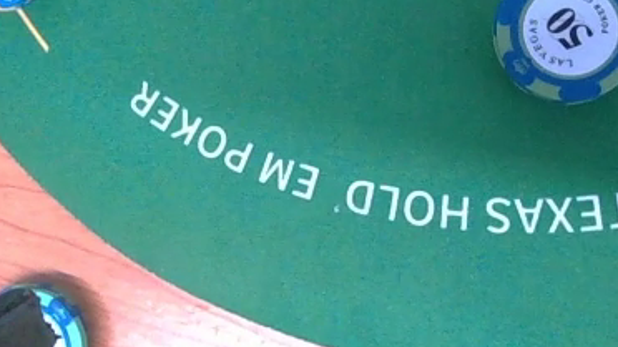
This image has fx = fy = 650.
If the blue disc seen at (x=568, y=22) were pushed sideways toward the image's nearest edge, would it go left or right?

right

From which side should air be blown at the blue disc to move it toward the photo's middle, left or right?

right

